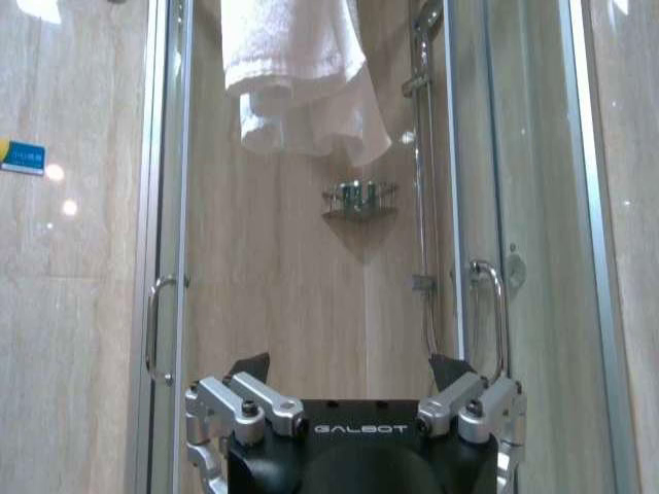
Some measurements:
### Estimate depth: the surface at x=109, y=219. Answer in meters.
Maybe 0.981 m.

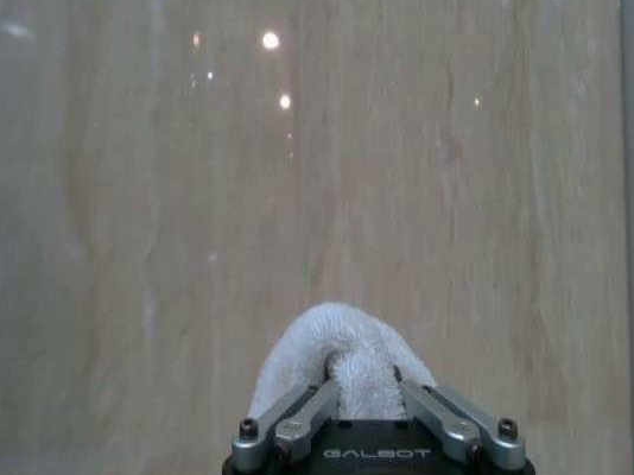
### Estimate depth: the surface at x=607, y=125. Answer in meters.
Maybe 0.284 m.

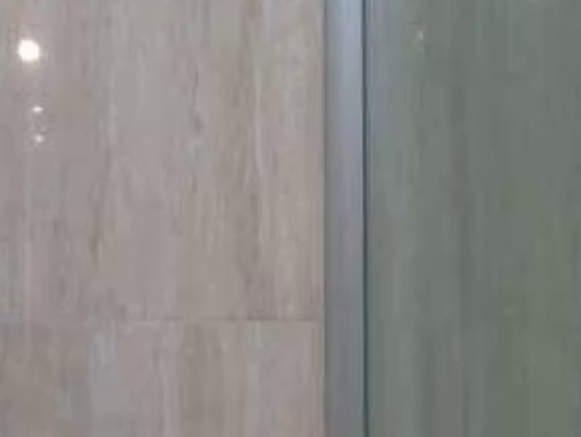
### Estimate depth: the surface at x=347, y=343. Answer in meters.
Maybe 0.669 m.

